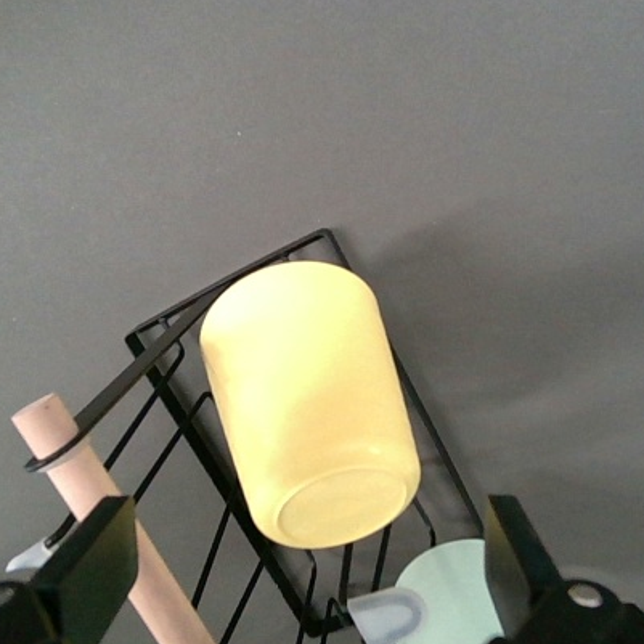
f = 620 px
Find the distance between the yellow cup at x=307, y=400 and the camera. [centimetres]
~19.6 cm.
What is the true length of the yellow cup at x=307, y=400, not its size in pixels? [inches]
~3.9 in.
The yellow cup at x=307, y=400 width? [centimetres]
~6.2 cm.
